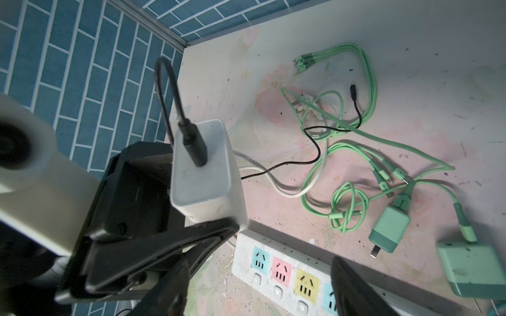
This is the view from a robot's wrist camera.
Weighing the long white power strip at (285, 274) against the teal end socket at (385, 236) for camera distance, the nearer is the teal end socket.
Measured along its longest side, the teal end socket at (385, 236) is about 46 mm.
